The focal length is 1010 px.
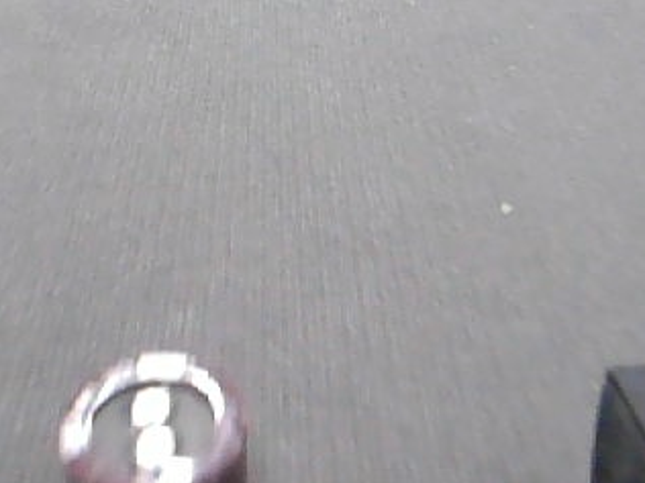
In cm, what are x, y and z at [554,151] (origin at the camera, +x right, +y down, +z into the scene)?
(7.0, -2.7, 30.8)

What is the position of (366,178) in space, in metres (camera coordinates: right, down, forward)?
(0.012, -0.018, 0.287)

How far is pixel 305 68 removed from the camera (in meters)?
0.340

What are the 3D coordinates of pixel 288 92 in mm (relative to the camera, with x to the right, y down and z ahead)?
(-11, -48, 324)

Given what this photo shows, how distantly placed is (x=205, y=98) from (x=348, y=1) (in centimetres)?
10.0

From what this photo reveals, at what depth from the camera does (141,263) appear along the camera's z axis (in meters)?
0.246

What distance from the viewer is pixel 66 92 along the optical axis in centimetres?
31.2

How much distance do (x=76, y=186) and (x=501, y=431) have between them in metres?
0.129

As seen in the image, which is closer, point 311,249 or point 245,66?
point 311,249

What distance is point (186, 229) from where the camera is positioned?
0.852ft

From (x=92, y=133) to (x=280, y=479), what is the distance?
138 millimetres

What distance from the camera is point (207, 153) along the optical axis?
29.1cm

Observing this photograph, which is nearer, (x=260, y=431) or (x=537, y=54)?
(x=260, y=431)

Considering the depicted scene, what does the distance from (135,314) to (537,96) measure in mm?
169

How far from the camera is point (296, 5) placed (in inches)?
15.04

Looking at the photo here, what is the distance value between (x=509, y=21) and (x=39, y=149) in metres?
0.193

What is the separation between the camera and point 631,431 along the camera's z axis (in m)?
0.105

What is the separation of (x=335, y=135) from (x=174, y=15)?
99 millimetres

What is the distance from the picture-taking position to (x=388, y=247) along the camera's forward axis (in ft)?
0.858

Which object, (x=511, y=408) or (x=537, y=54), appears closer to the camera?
(x=511, y=408)

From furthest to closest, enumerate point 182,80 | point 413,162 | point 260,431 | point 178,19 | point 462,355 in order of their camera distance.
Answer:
point 178,19
point 182,80
point 413,162
point 462,355
point 260,431

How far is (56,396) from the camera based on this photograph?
20.7 cm

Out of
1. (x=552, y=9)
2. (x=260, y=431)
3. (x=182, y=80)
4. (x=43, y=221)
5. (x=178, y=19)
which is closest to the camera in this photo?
(x=260, y=431)
